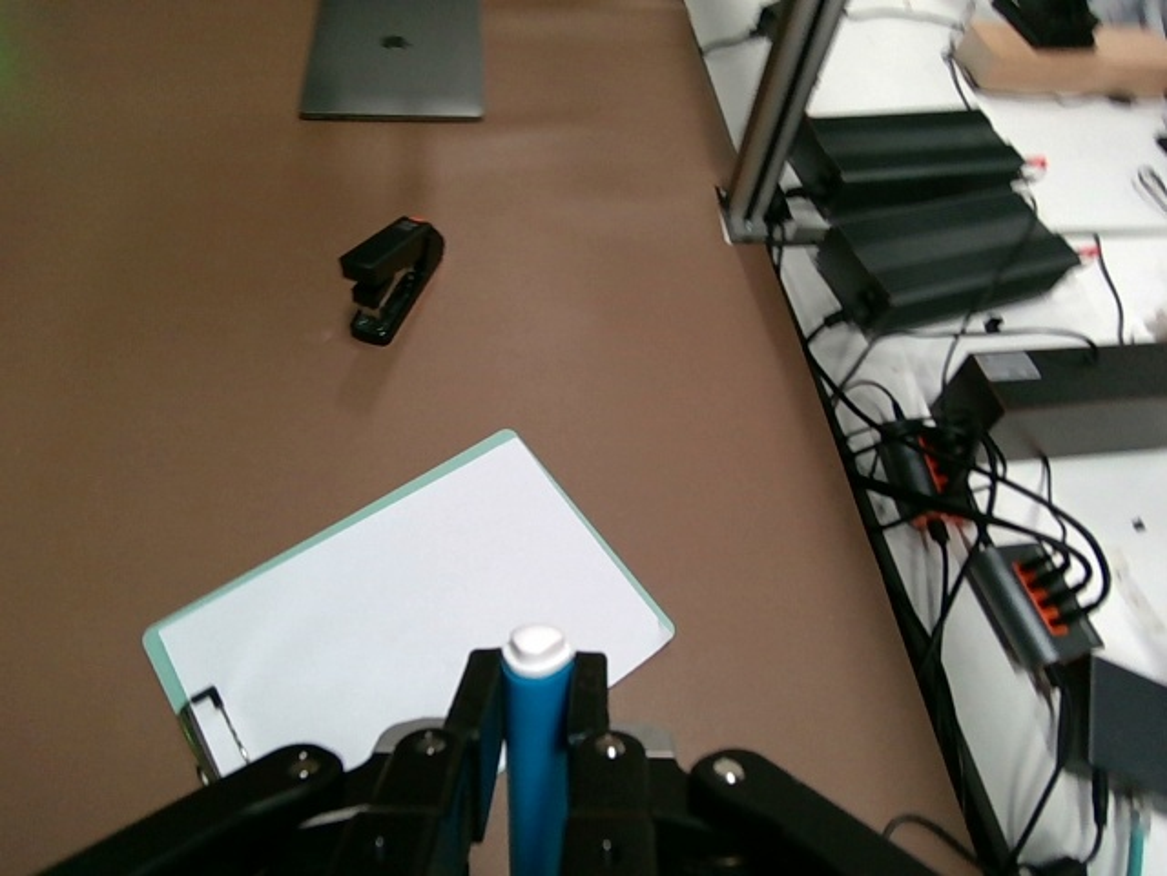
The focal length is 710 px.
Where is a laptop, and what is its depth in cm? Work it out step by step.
Pixel: (391, 59)
Edge pixels: (309, 60), (482, 60)
Size in the image = 482 - 309 = 173 px
Physical size ≈ 21.2 cm
Distance from the camera = focal length * physical size / size in the image = 710 * 21.2 / 173 = 87.0 cm
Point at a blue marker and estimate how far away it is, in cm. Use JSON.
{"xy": [537, 656], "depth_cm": 14.4}
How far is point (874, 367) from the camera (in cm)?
68.8
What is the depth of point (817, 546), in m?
0.572
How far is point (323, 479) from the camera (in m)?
0.563
